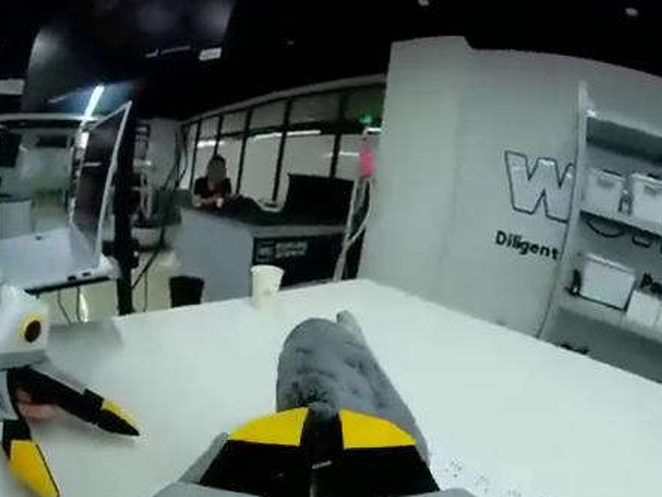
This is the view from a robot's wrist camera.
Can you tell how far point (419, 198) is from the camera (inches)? 97.8 inches
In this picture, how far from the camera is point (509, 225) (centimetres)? 218.5 centimetres
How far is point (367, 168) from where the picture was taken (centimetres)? 256.9 centimetres
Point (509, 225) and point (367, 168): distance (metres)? 1.241 metres
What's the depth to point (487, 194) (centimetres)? 228.0 centimetres
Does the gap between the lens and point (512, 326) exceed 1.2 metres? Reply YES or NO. YES
